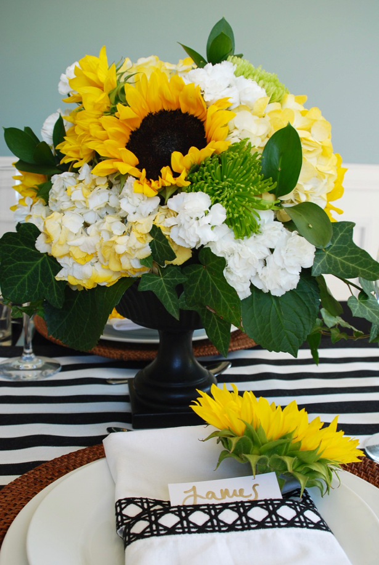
As for the place card and the white dinner plate near <144, 335>, the farther away is the white dinner plate.
In this photo, of the woven rattan charger near <148, 349> and the white carnation near <225, 84>, the more distant one is the woven rattan charger.
The maximum extent of the place card is roughly nine centimetres.
Of the woven rattan charger near <148, 349> and the white carnation near <225, 84>, the one you would call bigger is the woven rattan charger.
